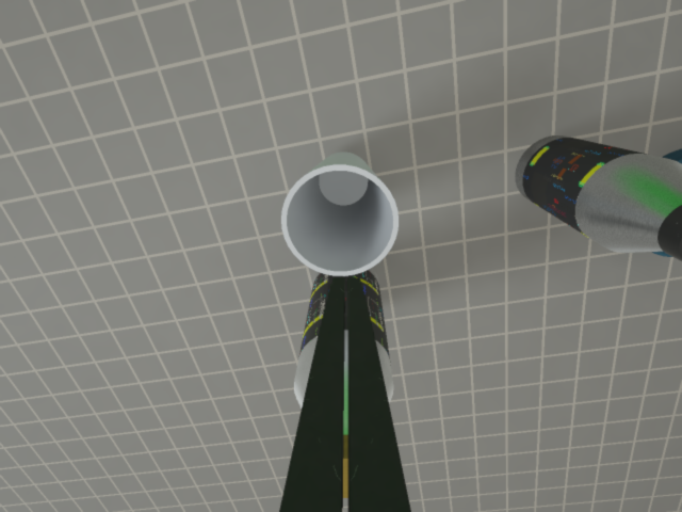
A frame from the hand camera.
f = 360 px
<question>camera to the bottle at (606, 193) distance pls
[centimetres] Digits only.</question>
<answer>19.9</answer>
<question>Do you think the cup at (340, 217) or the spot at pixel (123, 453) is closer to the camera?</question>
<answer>cup at (340, 217)</answer>
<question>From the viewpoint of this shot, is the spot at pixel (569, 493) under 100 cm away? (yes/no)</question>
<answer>yes</answer>
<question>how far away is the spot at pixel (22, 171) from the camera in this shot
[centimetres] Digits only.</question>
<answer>31.2</answer>
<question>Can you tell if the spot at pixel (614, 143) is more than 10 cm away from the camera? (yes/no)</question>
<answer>yes</answer>
